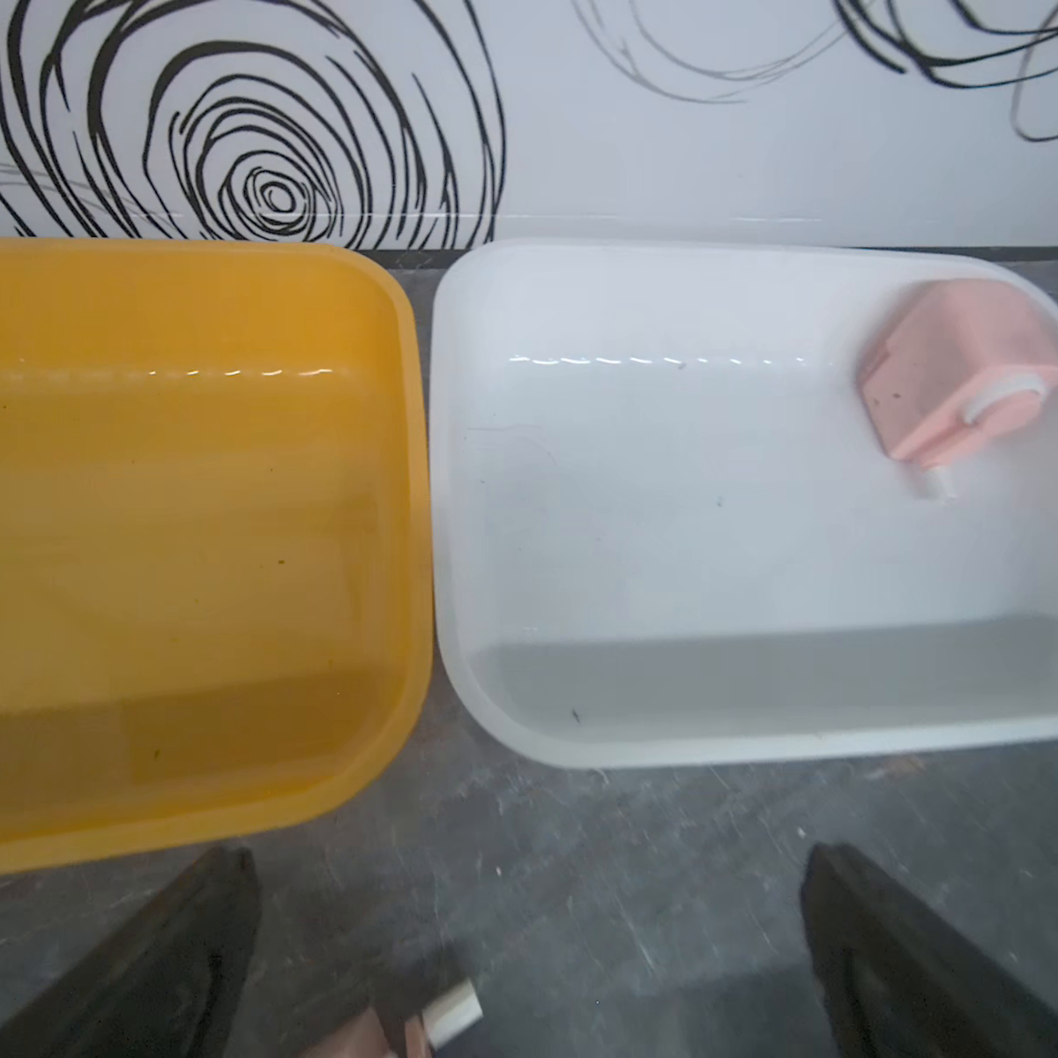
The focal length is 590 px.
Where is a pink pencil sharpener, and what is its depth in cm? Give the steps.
Pixel: (964, 368)
Opposite edges: (919, 292), (995, 438)
Apparent size = √((995 − 919)² + (438 − 292)²) = 165 px
Real size ≈ 8.5 cm
Distance = focal length × real size ÷ apparent size = 590 × 8.5 ÷ 165 = 30.4 cm
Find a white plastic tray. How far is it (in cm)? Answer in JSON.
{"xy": [711, 585], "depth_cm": 31.2}
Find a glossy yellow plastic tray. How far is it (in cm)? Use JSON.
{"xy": [58, 516], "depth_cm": 28.8}
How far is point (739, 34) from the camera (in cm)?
35.5
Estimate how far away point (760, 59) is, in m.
0.37
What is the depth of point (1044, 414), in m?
0.33
